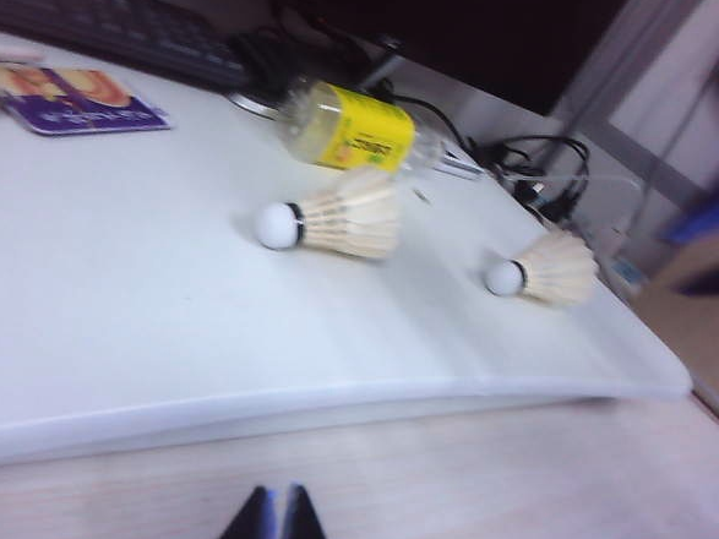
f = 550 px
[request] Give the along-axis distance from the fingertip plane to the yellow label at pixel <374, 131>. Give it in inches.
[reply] 15.9
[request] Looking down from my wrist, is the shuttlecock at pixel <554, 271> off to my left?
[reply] nope
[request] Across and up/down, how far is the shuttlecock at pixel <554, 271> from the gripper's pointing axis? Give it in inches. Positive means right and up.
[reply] [7.3, -5.4]
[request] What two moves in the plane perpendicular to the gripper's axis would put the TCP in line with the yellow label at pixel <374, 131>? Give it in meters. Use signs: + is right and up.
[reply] [0.036, -0.038]
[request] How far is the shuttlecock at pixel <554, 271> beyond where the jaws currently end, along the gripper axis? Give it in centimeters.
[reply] 34.3
